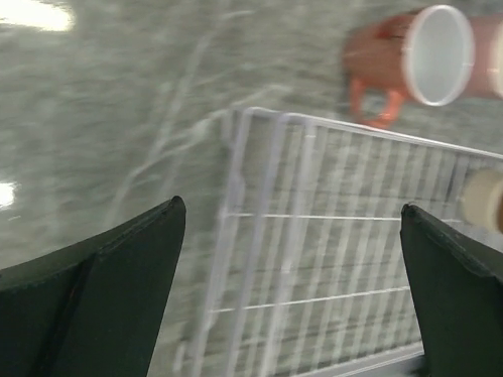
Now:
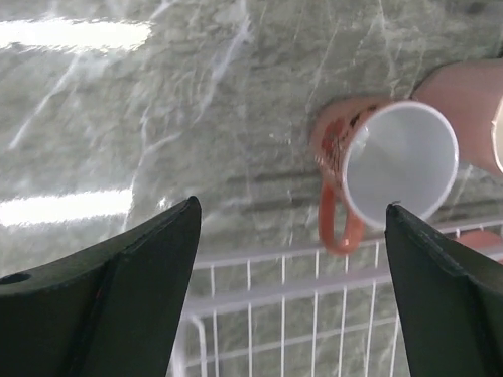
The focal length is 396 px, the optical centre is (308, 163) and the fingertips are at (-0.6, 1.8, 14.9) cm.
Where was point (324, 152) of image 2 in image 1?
[379, 39]
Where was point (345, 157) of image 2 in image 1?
[413, 30]
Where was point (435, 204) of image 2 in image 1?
[450, 94]
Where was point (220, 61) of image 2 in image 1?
out of view
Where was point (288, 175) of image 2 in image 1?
[322, 78]
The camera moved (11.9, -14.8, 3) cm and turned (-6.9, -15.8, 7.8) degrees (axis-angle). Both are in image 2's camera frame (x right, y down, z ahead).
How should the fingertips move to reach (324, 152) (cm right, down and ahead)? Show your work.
Match in image 1: (379, 39)
Lens distortion: small
Without the rotation = (379, 39) rotated by (6.9, 15.8, -7.8) degrees = (483, -48)
Parallax in y = -48 - 152 = -200 px
Pixels from centre = -48 - 163 = -211 px
Depth = (focal length × move down - pixels from centre × move ahead) / parallax = (396 × (-14.8) - (-211) × 3) / (-200) = (-5860.8 - (-633)) / (-200) = -5227.8 / (-200) = 26.1 cm
Right of the camera = (x - centre x) × depth / focal length = (324 - 308) × 26.1 / 396 = 1.1 cm
Down from the camera = (y - centre y) × depth / focal length = (152 - 163) × 26.1 / 396 = -0.7 cm
Offset = (right, down, depth) - fingertips = (1.1, -0.7, 26.1) - (-0.6, 1.8, 14.9) = (1.7, -2.5, 11.2) cm
Would closing now pinch that exact spot? no
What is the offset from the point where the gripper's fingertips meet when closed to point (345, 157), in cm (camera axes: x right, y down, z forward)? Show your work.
Match in image 1: (413, 30)
Lens distortion: small
Without the rotation = (413, 30) rotated by (6.9, 15.8, -7.8) degrees = (525, -70)
Parallax in y = -70 - 157 = -227 px
Pixels from centre = -70 - 163 = -233 px
Depth = (focal length × move down - pixels from centre × move ahead) / parallax = (396 × (-14.8) - (-233) × 3) / (-227) = (-5860.8 - (-699)) / (-227) = -5161.8 / (-227) = 22.7 cm
Right of the camera = (x - centre x) × depth / focal length = (345 - 308) × 22.7 / 396 = 2.1 cm
Down from the camera = (y - centre y) × depth / focal length = (157 - 163) × 22.7 / 396 = -0.3 cm
Offset = (right, down, depth) - fingertips = (2.1, -0.3, 22.7) - (-0.6, 1.8, 14.9) = (2.7, -2.1, 7.8) cm
Would closing now pinch that exact spot? no
